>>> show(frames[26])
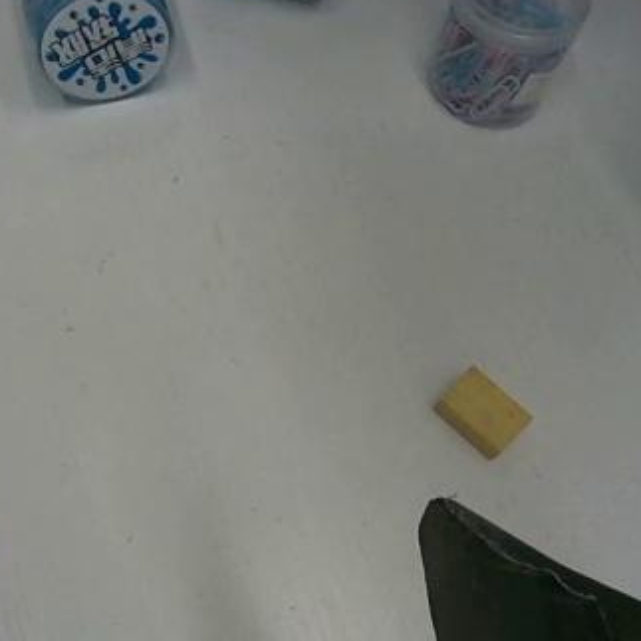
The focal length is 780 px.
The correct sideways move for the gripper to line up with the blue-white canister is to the left.
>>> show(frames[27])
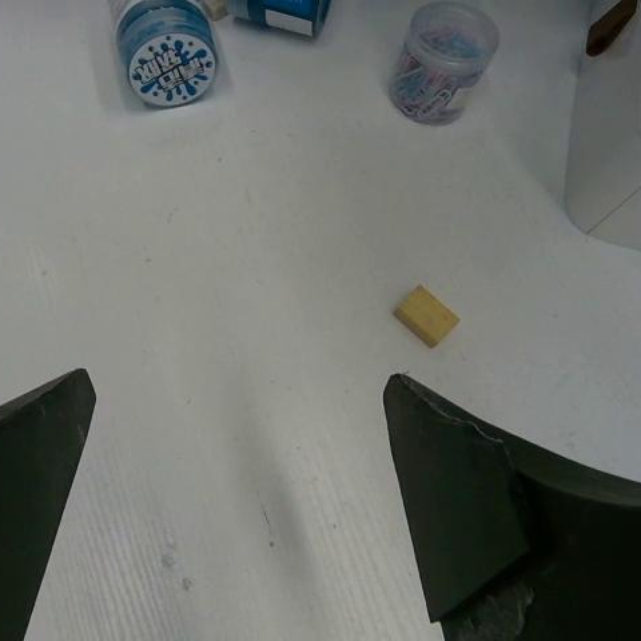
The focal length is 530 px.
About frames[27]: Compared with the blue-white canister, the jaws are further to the right in the image.
